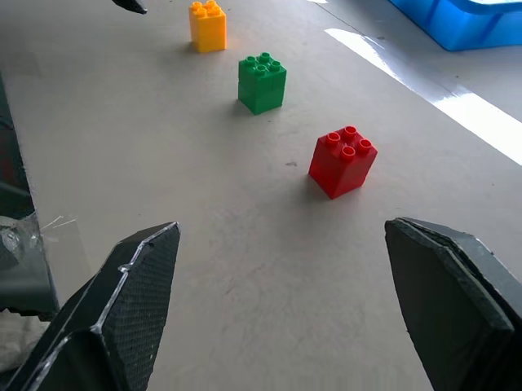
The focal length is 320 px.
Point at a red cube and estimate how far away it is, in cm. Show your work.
Pixel: (343, 159)
Opposite edges: (316, 182), (366, 139)
Span in the image = sqrt((366 - 316)^2 + (182 - 139)^2) = 66 px
True span ≈ 4.5 cm
Depth = focal length * true span / span in the image = 320 * 4.5 / 66 = 21.8 cm
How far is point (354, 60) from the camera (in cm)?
35.3
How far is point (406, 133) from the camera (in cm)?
27.7
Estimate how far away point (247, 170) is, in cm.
24.2
